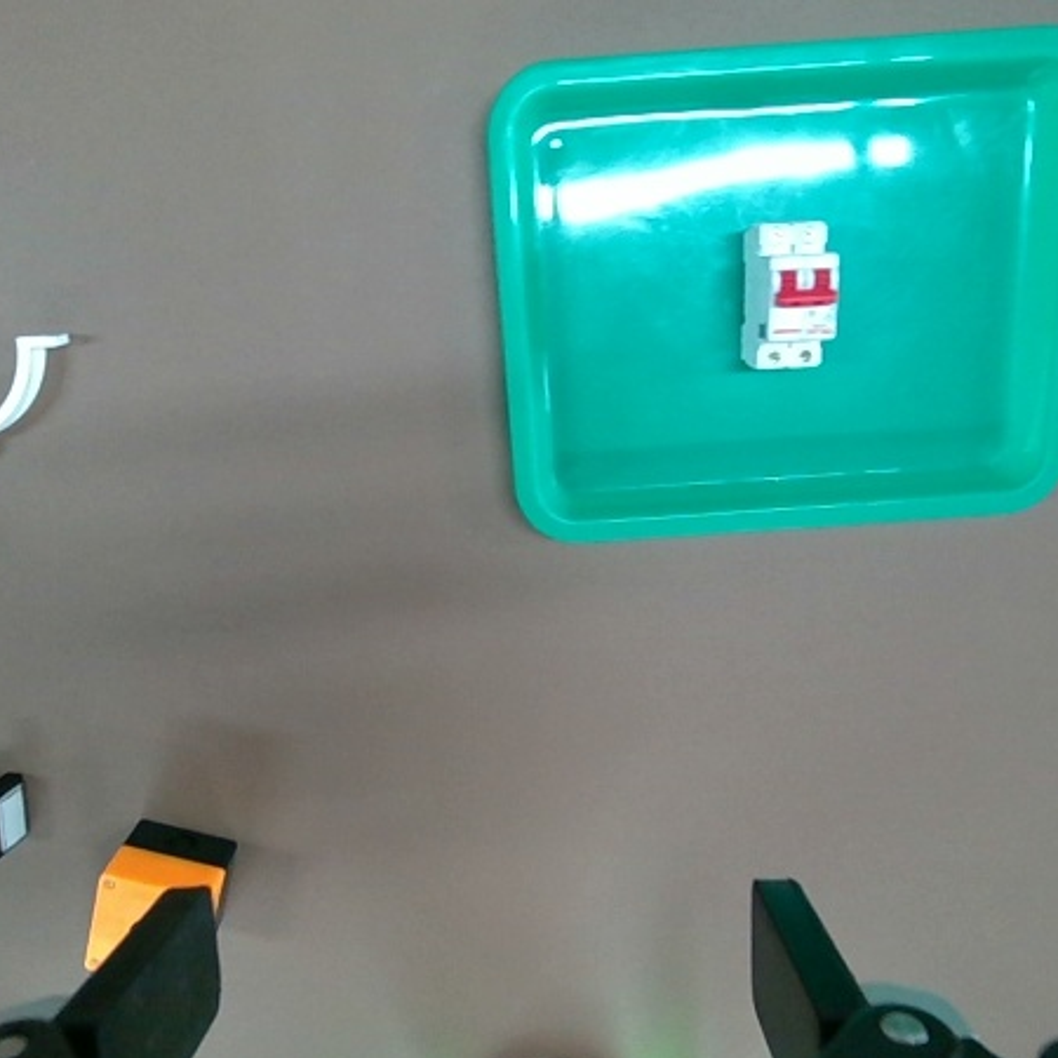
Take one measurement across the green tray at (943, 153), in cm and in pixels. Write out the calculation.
True span ≈ 26.2 cm
Opposite edges: (793, 46), (826, 522)
Span in the image = sqrt((826 - 793)^2 + (522 - 46)^2) = 477 px
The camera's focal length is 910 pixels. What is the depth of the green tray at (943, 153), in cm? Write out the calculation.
Distance = focal length * true span / span in the image = 910 * 26.2 / 477 = 50.0 cm
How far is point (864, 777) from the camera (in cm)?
63.4
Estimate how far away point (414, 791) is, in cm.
63.4
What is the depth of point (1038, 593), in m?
0.594
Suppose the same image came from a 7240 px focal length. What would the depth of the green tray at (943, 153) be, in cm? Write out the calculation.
Distance = focal length * true span / span in the image = 7240 * 26.2 / 477 = 397.7 cm
